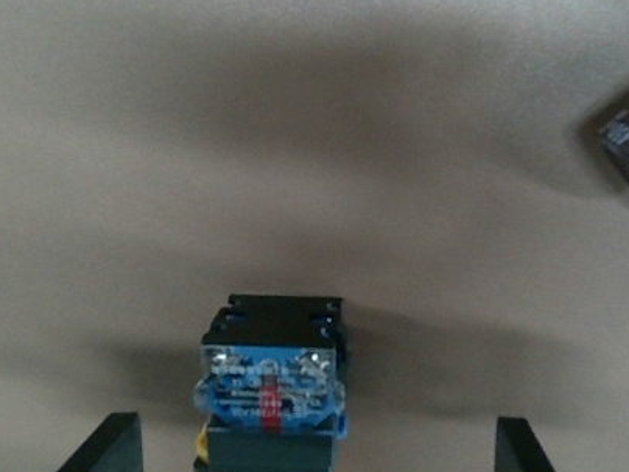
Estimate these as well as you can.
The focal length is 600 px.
What's the distance from my viewpoint to the yellow button @ 270,436?
[1] 0.15 metres [2] 0.22 metres [3] 0.07 metres [4] 0.10 metres
1
Tell me the distance from the viewpoint to the surface at 195,123.
[1] 0.16 metres [2] 0.08 metres
1
Can you tell how far the surface at 128,39 is from the camera?
[1] 1.45 metres [2] 0.32 metres [3] 0.15 metres [4] 0.68 metres
3
Could you estimate how far the surface at 514,24 is from the camera?
[1] 0.07 metres [2] 0.14 metres
2
Between the surface at 489,197 and the yellow button @ 270,436, how far is it?
[1] 0.08 metres [2] 0.05 metres
1
Please report the distance between the lens and the surface at 360,7.
[1] 0.27 metres [2] 0.14 metres
2
How far does the camera sit from the surface at 472,264?
[1] 0.16 metres [2] 0.28 metres [3] 0.48 metres
1
How far from the camera would you say the surface at 469,125 is?
[1] 0.15 metres [2] 0.67 metres [3] 0.32 metres [4] 0.07 metres
1
